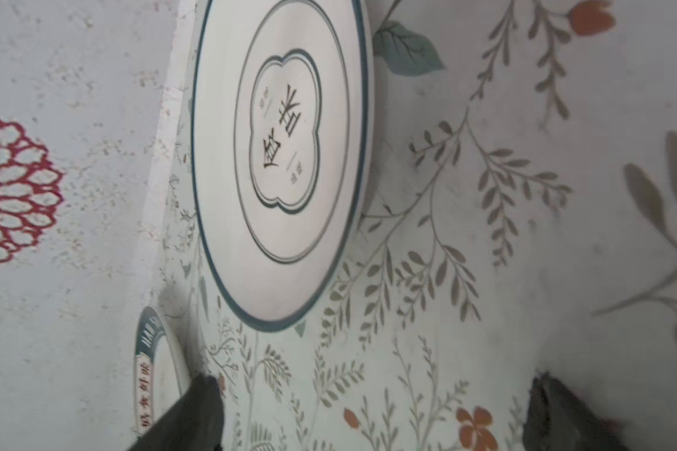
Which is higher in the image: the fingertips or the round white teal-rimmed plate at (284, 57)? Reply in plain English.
The round white teal-rimmed plate at (284, 57) is higher in the image.
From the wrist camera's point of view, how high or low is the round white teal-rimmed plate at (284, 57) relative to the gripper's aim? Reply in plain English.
A correction of 51 millimetres up.
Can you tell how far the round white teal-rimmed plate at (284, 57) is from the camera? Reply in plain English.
About 188 millimetres from the camera.
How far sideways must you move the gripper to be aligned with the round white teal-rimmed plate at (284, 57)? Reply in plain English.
43 millimetres to the left, more or less.
